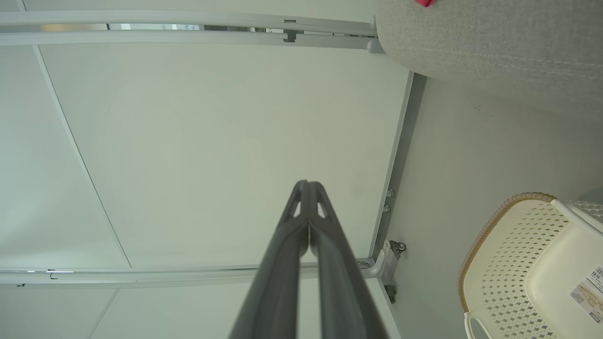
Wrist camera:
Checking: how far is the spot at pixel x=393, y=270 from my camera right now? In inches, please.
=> 41.2 in
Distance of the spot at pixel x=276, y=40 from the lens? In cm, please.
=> 70.6 cm
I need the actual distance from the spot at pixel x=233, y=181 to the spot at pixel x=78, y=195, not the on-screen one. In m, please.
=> 0.620 m
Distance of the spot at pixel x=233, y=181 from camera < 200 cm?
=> yes
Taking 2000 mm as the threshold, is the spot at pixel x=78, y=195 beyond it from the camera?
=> no
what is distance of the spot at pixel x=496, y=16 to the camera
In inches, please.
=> 6.8 in
